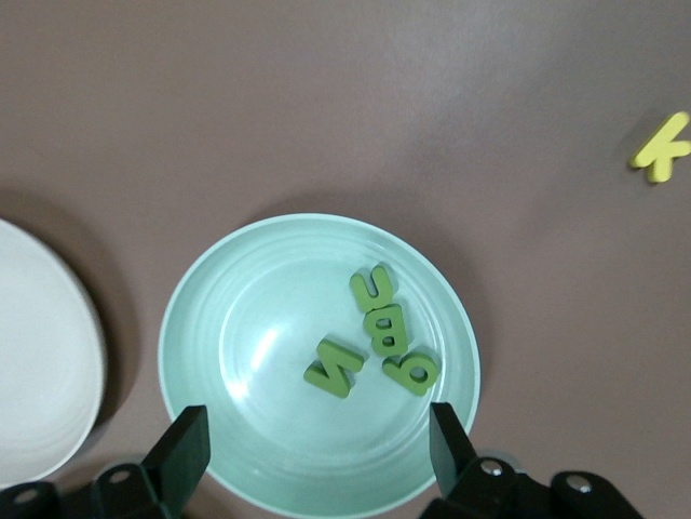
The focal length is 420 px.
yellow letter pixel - column 661, row 148
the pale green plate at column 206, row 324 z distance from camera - 27.5 cm
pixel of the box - not visible
